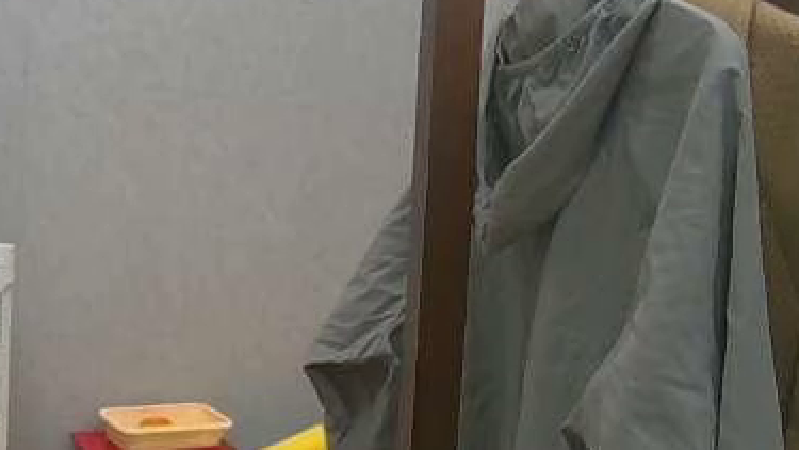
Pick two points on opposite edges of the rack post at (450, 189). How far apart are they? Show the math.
True span ~ 4.4 cm
Edges: (412, 187), (472, 191)
Apparent span = sqrt((472 - 412)**2 + (191 - 187)**2) = 60 px
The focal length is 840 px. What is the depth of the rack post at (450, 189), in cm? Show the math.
Distance = focal length * true span / apparent span = 840 * 4.4 / 60 = 61.6 cm
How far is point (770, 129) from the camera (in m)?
0.464
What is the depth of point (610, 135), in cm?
50.8
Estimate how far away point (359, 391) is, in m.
0.807
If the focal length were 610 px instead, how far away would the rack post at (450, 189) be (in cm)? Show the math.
Distance = focal length * true span / apparent span = 610 * 4.4 / 60 = 44.7 cm
